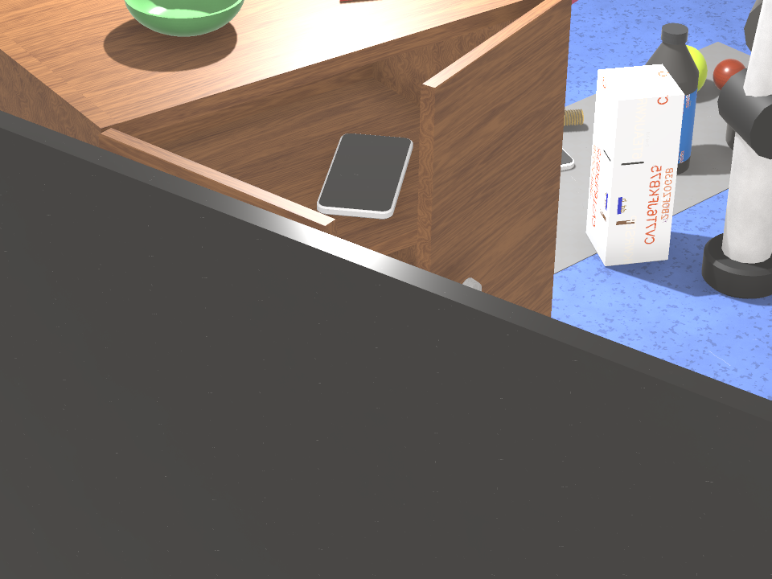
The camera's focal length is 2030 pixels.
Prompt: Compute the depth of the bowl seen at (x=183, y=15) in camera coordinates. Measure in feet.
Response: 5.7 feet or so.

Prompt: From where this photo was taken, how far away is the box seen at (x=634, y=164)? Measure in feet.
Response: Estimated at 7.0 feet.

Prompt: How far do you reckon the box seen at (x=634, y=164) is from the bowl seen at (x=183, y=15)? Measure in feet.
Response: Estimated: 1.9 feet.

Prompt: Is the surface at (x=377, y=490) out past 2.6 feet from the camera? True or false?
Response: True.

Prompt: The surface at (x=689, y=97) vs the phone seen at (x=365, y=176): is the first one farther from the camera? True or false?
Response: True.

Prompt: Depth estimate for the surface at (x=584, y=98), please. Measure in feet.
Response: Roughly 8.3 feet from the viewpoint.

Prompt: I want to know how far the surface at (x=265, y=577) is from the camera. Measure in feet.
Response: Around 5.1 feet.

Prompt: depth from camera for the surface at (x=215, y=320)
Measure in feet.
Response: The camera is 4.8 feet from the surface at (x=215, y=320).

